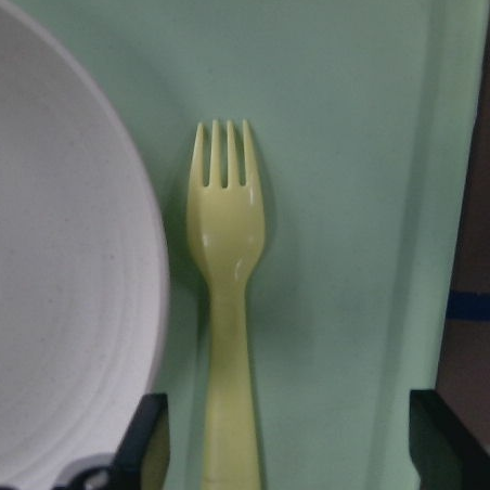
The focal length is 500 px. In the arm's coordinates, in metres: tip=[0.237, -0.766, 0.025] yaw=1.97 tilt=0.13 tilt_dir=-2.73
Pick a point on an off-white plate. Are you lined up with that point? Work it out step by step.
Off-white plate: pixel (34, 265)
Going straight down, the gripper lands at: (283, 395)
Error right in the image ≈ -0.086 m
Error up in the image ≈ 0.048 m
Image right, in the arm's axes = (cos(yaw), sin(yaw)) = (cos(1.97), sin(1.97)) = (-0.389, 0.921)
Image up, in the arm's axes = (-sin(yaw), cos(yaw)) = (-0.921, -0.389)
Move = error right × image right + error up × image up = -0.086 × (-0.389, 0.921) + 0.048 × (-0.921, -0.389) = (-0.011, -0.098) m
Goal = tip + move = (0.237, -0.766) + (-0.011, -0.098) = (0.226, -0.864) m
Distance to move = √((-0.011)² + (-0.098)²) = 0.099 m
Lined up (within 0.02 m)? 0.099 ≥ 0.02, so no
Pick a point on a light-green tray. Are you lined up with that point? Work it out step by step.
Light-green tray: pixel (349, 67)
Going straight down, the gripper lands at: (283, 395)
Error right in the image ≈ 0.025 m
Error up in the image ≈ 0.114 m
Image right, in the arm's axes = (cos(yaw), sin(yaw)) = (cos(1.97), sin(1.97)) = (-0.389, 0.921)
Image up, in the arm's axes = (-sin(yaw), cos(yaw)) = (-0.921, -0.389)
Move = error right × image right + error up × image up = 0.025 × (-0.389, 0.921) + 0.114 × (-0.921, -0.389) = (-0.115, -0.021) m
Goal = tip + move = (0.237, -0.766) + (-0.115, -0.021) = (0.122, -0.787) m
Distance to move = √((-0.115)² + (-0.021)²) = 0.117 m
Lined up (within 0.02 m)? 0.117 ≥ 0.02, so no
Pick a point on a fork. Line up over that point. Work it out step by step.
Fork: pixel (223, 214)
Going straight down, the gripper lands at: (283, 395)
Error right in the image ≈ -0.019 m
Error up in the image ≈ 0.065 m
Image right, in the arm's axes = (cos(yaw), sin(yaw)) = (cos(1.97), sin(1.97)) = (-0.389, 0.921)
Image up, in the arm's axes = (-sin(yaw), cos(yaw)) = (-0.921, -0.389)
Move = error right × image right + error up × image up = -0.019 × (-0.389, 0.921) + 0.065 × (-0.921, -0.389) = (-0.052, -0.043) m
Goal = tip + move = (0.237, -0.766) + (-0.052, -0.043) = (0.185, -0.809) m
Distance to move = √((-0.052)² + (-0.043)²) = 0.067 m
Already lined up (within 0.02 m)? 0.067 ≥ 0.02, so no
